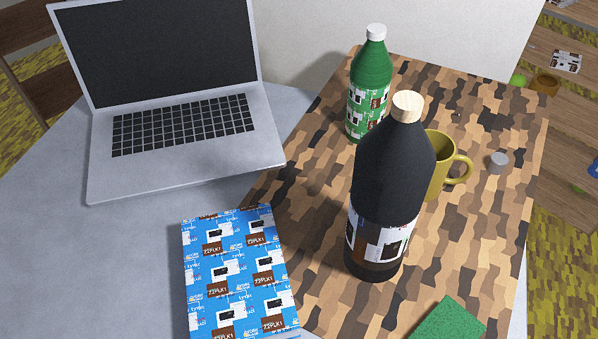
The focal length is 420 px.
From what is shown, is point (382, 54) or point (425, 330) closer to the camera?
point (425, 330)

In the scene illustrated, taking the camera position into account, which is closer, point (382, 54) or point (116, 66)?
point (382, 54)

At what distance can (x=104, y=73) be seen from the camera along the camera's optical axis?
2.634 feet

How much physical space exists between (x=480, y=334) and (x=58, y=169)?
0.740 m

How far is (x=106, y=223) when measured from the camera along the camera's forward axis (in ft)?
2.282

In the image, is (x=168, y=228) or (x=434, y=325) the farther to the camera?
(x=168, y=228)

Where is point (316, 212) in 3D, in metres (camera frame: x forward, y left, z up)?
(0.698, -0.030, -0.071)

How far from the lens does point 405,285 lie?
2.016ft

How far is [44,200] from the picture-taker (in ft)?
2.387

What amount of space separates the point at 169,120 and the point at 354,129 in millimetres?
358

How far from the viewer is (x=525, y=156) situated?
767 mm

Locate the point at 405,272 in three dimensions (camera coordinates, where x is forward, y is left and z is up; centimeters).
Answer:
(62.8, -15.7, -15.2)

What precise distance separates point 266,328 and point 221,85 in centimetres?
51.4

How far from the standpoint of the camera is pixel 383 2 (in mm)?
1046

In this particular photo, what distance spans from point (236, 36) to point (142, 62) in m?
0.185

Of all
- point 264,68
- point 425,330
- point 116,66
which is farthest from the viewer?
point 264,68

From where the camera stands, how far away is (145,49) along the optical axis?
79.5 cm

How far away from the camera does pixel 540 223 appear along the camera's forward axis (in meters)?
1.760

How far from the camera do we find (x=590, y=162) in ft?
5.575

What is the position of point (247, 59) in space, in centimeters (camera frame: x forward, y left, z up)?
(85.4, 10.3, 22.1)

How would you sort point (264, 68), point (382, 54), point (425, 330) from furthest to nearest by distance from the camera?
point (264, 68) → point (382, 54) → point (425, 330)

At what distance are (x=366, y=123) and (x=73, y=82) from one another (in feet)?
4.203

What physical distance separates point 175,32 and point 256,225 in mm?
405
